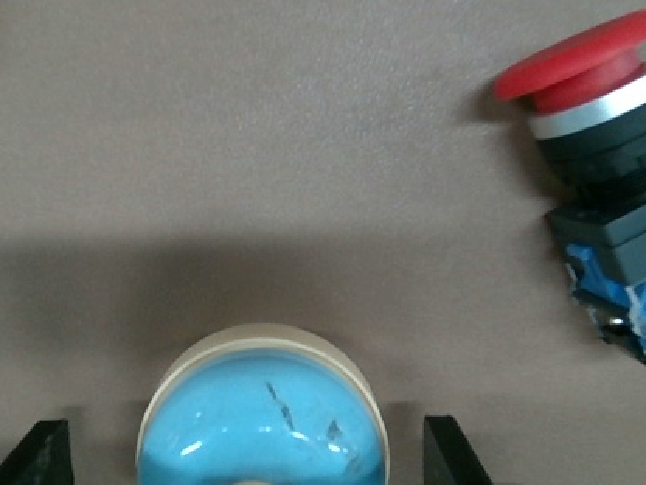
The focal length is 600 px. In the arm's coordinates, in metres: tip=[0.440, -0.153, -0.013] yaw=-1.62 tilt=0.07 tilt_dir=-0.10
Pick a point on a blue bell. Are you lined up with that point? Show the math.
Blue bell: at (263, 465)
Going straight down, the gripper lands at: (246, 429)
Error right in the image ≈ 0.007 m
Error up in the image ≈ 0.008 m (measured in the arm's xy plane; from this camera angle, the point appears below the landing spot)
Image right, in the arm's axes = (cos(yaw), sin(yaw)) = (cos(-1.62), sin(-1.62)) = (-0.049, -0.999)
Image up, in the arm's axes = (-sin(yaw), cos(yaw)) = (0.999, -0.049)
Move = error right × image right + error up × image up = 0.007 × (-0.049, -0.999) + 0.008 × (0.999, -0.049) = (0.008, -0.007) m
Goal = tip + move = (0.440, -0.153) + (0.008, -0.007) = (0.448, -0.160) m
Distance to move = √(0.008² + (-0.007)²) = 0.011 m
Lined up (within 0.02 m)? 0.011 < 0.02, so yes
